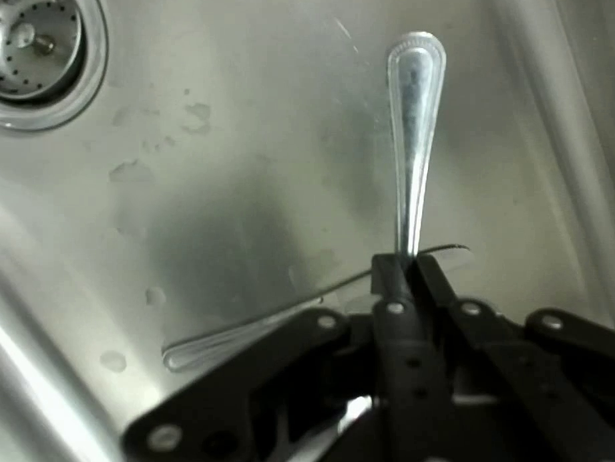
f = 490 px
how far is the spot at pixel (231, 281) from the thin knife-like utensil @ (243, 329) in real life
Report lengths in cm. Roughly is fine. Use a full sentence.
The spot at pixel (231, 281) lies at a distance from the thin knife-like utensil @ (243, 329) of about 4 cm.
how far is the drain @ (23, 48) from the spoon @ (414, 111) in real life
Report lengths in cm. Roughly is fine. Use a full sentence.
The drain @ (23, 48) lies at a distance from the spoon @ (414, 111) of about 26 cm.
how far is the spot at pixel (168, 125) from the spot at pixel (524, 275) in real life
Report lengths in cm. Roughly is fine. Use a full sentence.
The spot at pixel (168, 125) lies at a distance from the spot at pixel (524, 275) of about 24 cm.
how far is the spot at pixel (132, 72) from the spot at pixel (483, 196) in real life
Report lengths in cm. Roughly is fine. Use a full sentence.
The spot at pixel (132, 72) lies at a distance from the spot at pixel (483, 196) of about 22 cm.
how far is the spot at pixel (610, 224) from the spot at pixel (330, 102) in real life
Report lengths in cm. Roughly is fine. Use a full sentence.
The spot at pixel (610, 224) lies at a distance from the spot at pixel (330, 102) of about 17 cm.
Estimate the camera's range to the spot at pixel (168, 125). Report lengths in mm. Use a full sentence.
From where the picture was taken, the spot at pixel (168, 125) is about 302 mm away.
